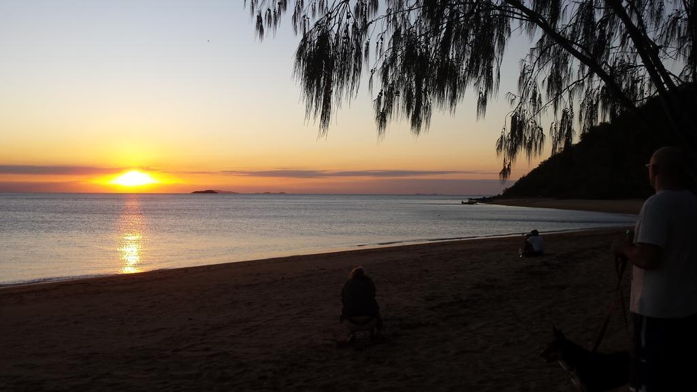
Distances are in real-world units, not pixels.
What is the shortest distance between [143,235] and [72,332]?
32170mm

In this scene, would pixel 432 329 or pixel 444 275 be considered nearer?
pixel 432 329

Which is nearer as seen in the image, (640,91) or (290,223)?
(640,91)

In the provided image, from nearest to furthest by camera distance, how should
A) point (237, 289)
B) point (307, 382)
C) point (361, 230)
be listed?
point (307, 382), point (237, 289), point (361, 230)

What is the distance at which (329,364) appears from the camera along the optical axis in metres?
6.07

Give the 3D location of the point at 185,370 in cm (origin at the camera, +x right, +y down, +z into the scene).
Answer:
(-184, 197, 606)

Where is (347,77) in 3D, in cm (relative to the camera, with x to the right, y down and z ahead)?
(-1, -101, 458)

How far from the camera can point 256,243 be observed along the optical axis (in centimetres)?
3066

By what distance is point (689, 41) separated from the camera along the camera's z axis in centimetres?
500

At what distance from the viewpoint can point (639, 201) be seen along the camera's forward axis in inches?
2995

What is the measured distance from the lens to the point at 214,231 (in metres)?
41.2

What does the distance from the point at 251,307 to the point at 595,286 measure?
21.7 feet

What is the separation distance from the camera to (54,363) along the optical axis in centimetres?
661

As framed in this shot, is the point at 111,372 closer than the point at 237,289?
Yes

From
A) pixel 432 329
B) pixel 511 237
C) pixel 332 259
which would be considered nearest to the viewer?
pixel 432 329

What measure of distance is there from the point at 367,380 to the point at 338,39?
3351 millimetres

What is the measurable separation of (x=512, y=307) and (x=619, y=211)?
64.4 meters

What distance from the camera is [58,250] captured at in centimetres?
2661

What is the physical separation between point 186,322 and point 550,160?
20.5ft

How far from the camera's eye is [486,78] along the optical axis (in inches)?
186

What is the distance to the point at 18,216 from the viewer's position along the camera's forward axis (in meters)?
62.1

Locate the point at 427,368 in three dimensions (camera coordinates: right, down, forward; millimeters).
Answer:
(857, 1864, 5797)

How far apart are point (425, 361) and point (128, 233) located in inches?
1531
